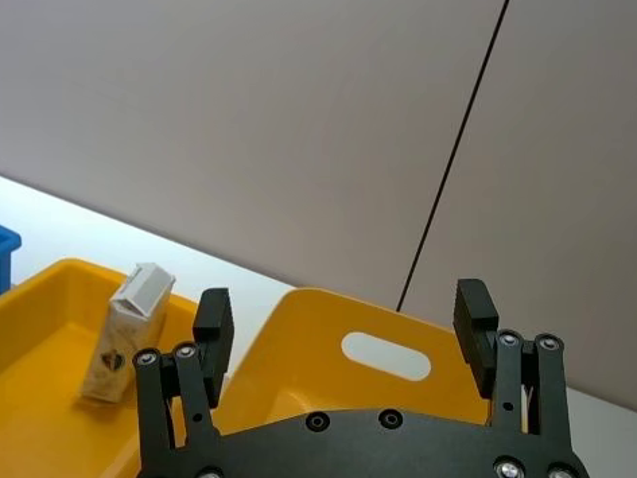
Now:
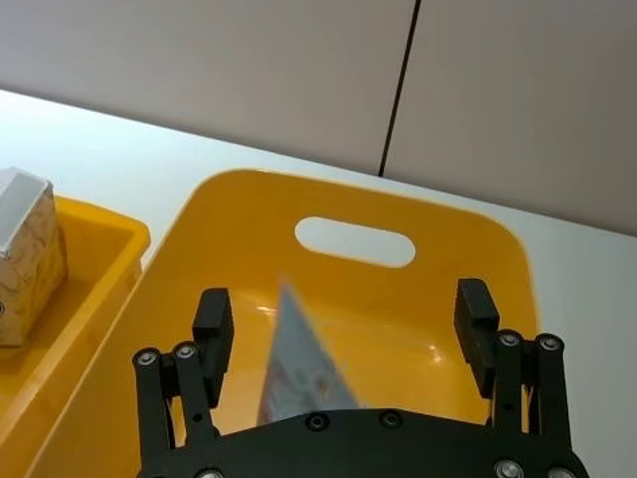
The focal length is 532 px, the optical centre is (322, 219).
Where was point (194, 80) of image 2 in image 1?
[258, 226]
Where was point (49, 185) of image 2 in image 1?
[173, 279]
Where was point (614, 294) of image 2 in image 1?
[580, 437]
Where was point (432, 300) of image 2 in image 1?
[438, 412]
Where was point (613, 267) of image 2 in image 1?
[579, 416]
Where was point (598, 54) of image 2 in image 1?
[563, 245]
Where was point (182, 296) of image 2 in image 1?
[258, 374]
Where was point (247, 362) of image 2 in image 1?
hidden
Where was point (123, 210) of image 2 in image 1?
hidden
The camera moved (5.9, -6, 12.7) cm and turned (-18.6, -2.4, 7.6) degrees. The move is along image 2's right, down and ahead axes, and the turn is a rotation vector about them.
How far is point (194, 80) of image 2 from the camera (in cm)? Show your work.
Match in image 1: (258, 226)
Lens distortion: small
With the camera's turn undone = (258, 226) rotated by (18.6, 2.4, -7.6) degrees = (268, 56)
Parallax in x = 268 - 194 = 74 px
Pixels from centre = 268 - 322 = -54 px
Depth = (focal length * move right - pixels from centre * move ahead) / parallax = (532 * 5.9 - (-54) * 12.7) / 74 = (3138.8 - (-685.8)) / 74 = 3824.6 / 74 = 51.7 cm
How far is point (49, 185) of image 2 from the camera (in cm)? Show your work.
Match in image 1: (173, 279)
Lens distortion: small
With the camera's turn undone = (173, 279) rotated by (18.6, 2.4, -7.6) degrees = (193, 123)
Parallax in x = 193 - 49 = 144 px
Pixels from centre = 193 - 322 = -129 px
Depth = (focal length * move right - pixels from centre * move ahead) / parallax = (532 * 5.9 - (-129) * 12.7) / 144 = (3138.8 - (-1638.3)) / 144 = 4777.1 / 144 = 33.2 cm
